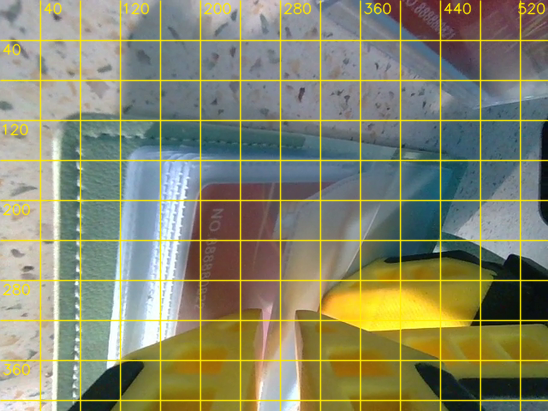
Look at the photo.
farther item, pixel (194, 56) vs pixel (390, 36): pixel (390, 36)
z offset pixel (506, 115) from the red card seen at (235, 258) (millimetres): 81
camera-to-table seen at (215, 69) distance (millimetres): 72
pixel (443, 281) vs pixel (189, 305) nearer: pixel (189, 305)
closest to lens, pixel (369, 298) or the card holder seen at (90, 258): card holder seen at (90, 258)
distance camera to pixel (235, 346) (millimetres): 70
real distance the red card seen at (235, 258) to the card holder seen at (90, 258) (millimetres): 34
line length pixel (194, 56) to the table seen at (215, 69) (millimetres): 5
